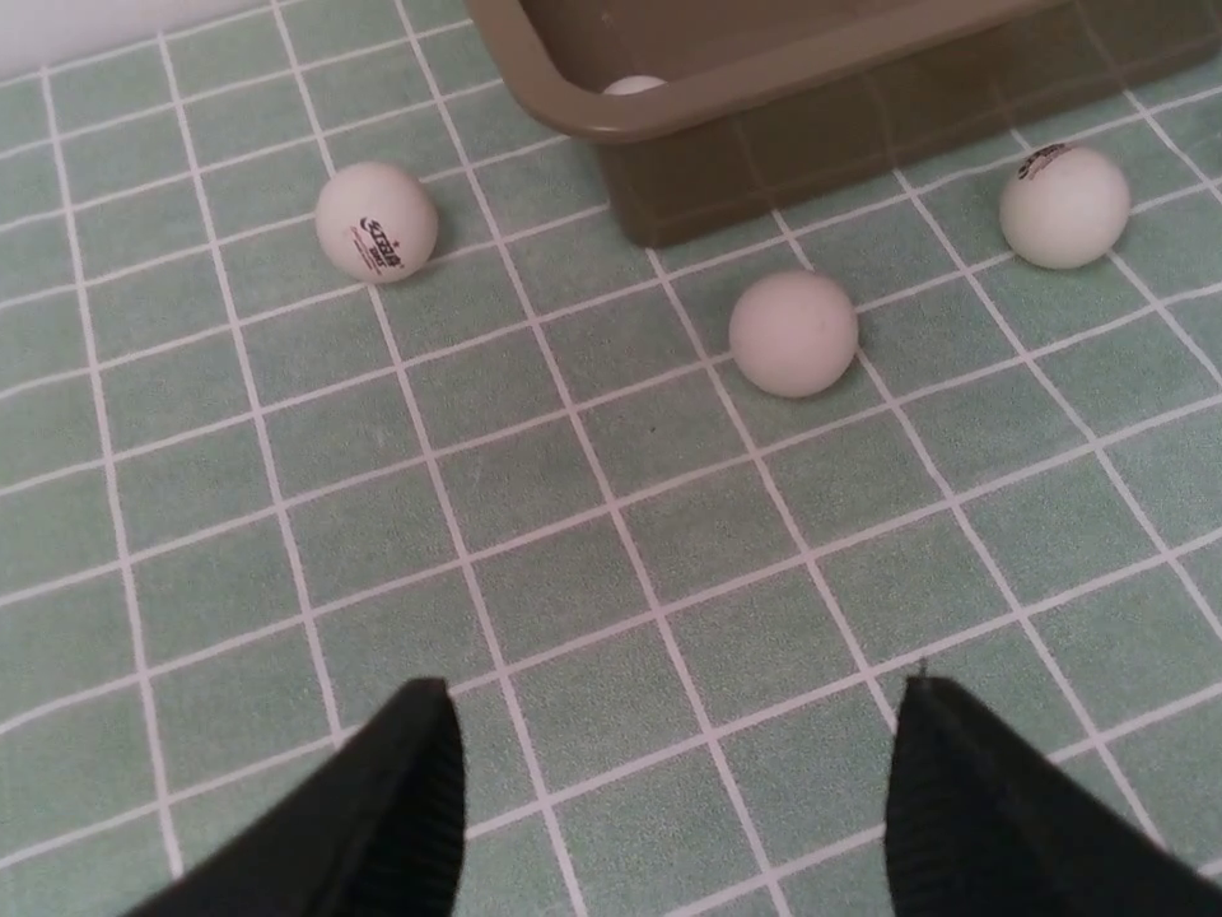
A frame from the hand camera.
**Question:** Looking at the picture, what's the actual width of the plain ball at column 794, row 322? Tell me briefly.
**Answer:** Roughly 0.039 meters.

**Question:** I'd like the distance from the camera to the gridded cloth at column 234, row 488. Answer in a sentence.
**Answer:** The camera is 0.363 meters from the gridded cloth at column 234, row 488.

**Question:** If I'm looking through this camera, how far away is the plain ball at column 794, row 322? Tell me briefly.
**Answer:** 0.346 meters or so.

